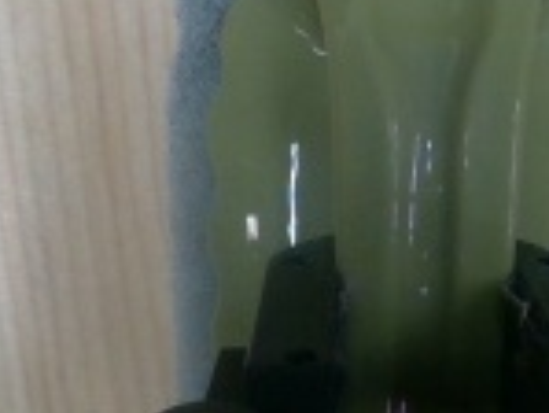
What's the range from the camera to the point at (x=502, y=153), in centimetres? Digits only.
9.3
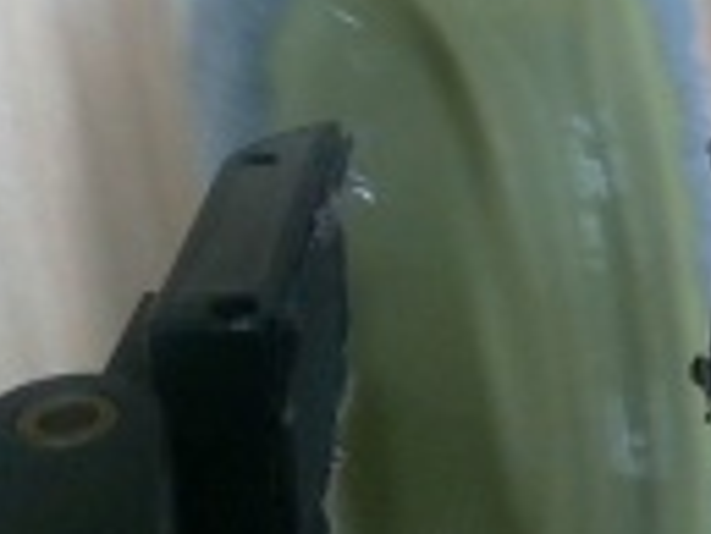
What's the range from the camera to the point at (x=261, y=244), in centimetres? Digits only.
8.4
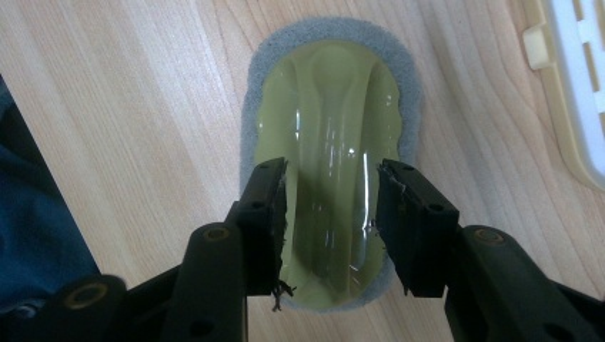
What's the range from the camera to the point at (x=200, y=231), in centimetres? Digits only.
7.2
